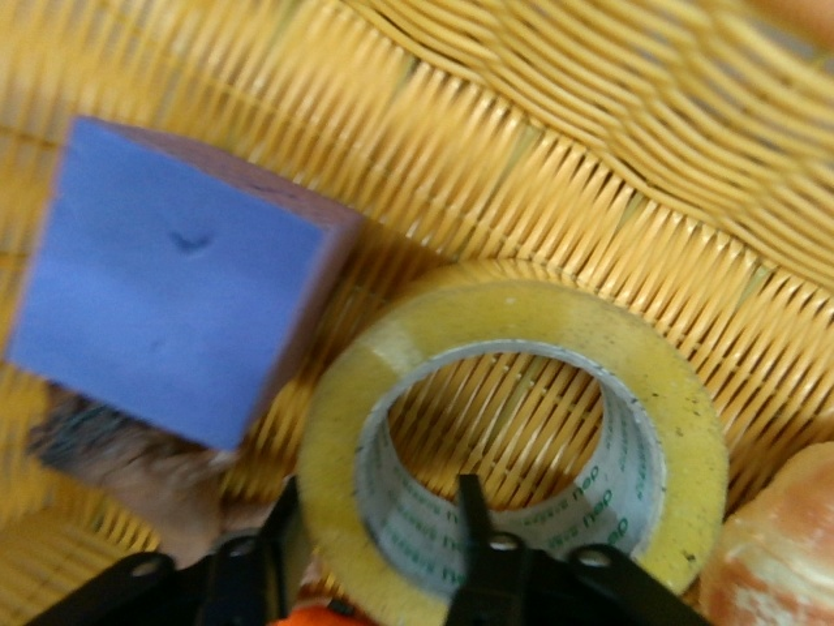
If the picture were mirrored horizontally, on which side of the tape at (516, 444) would the purple cube at (170, 281) show up, left or right?
(A) left
(B) right
-> (B)
To keep clear of the purple cube at (170, 281), which way should the gripper head, left or right, from the camera's view?
(A) right
(B) left
-> (A)
